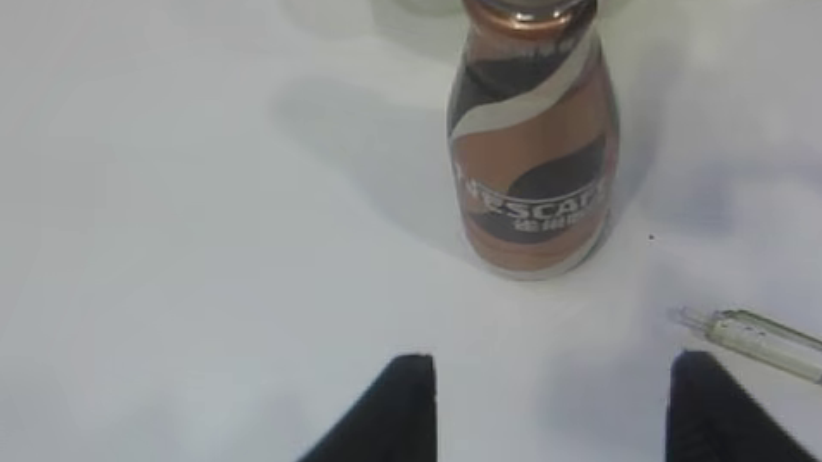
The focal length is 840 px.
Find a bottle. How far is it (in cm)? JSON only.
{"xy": [533, 128], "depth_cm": 24.4}
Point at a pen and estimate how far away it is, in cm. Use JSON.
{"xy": [745, 331], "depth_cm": 30.9}
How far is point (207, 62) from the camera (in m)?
0.384
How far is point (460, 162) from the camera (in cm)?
27.2
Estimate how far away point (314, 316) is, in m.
0.322
